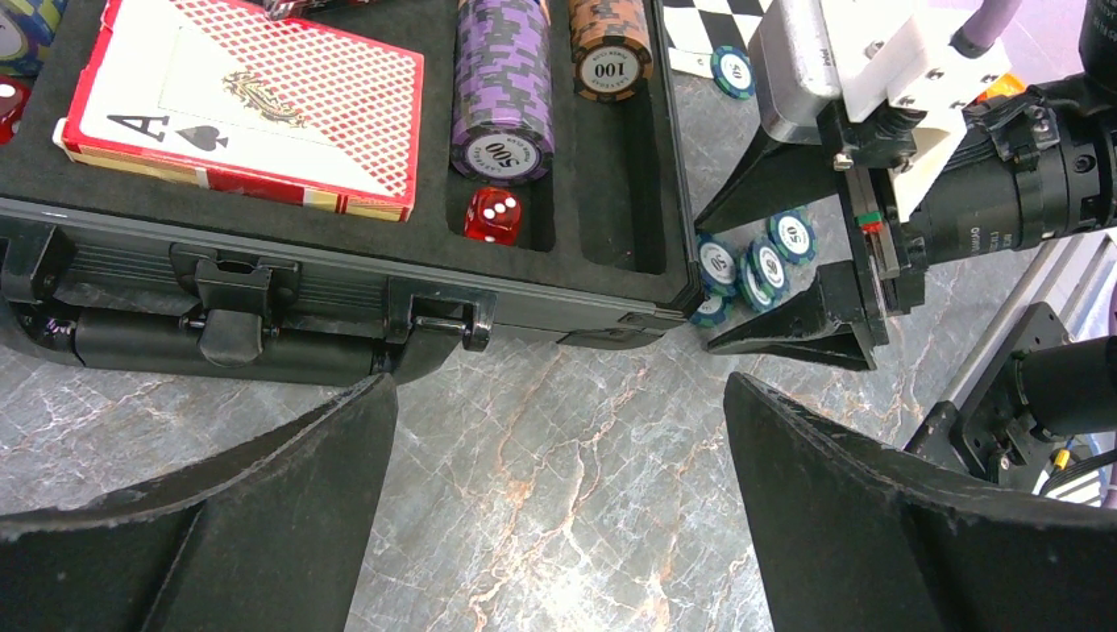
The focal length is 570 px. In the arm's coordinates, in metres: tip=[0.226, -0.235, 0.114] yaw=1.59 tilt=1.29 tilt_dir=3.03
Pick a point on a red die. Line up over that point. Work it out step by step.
Red die: at (494, 207)
Going straight down, the gripper lands at: (460, 446)
Offset right in the image ≈ -0.009 m, after correcting for the viewing angle (in raw pixels, the point is right of the landing spot)
Offset up in the image ≈ 0.078 m
Image right, in the arm's axes = (cos(yaw), sin(yaw)) = (cos(1.59), sin(1.59)) = (-0.019, 1.000)
Image up, in the arm's axes = (-sin(yaw), cos(yaw)) = (-1.000, -0.019)
Move = offset right · image right + offset up · image up = -0.009 · (-0.019, 1.000) + 0.078 · (-1.000, -0.019) = (-0.078, -0.010) m
New position = tip + move = (0.226, -0.235) + (-0.078, -0.010) = (0.148, -0.245) m
Distance to move = √((-0.078)² + (-0.010)²) = 0.079 m
Lined up before the move (within 0.02 m)? 0.079 ≥ 0.02, so no
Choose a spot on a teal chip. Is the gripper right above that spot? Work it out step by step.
Teal chip: at (731, 66)
Going straight down, the gripper lands at: (460, 446)
Offset right in the image ≈ 0.168 m
Offset up in the image ≈ 0.266 m
Image right, in the arm's axes = (cos(yaw), sin(yaw)) = (cos(1.59), sin(1.59)) = (-0.019, 1.000)
Image up, in the arm's axes = (-sin(yaw), cos(yaw)) = (-1.000, -0.019)
Move = offset right · image right + offset up · image up = 0.168 · (-0.019, 1.000) + 0.266 · (-1.000, -0.019) = (-0.269, 0.163) m
New position = tip + move = (0.226, -0.235) + (-0.269, 0.163) = (-0.043, -0.072) m
Distance to move = √((-0.269)² + 0.163²) = 0.315 m
Lined up (within 0.02 m)? 0.315 ≥ 0.02, so no
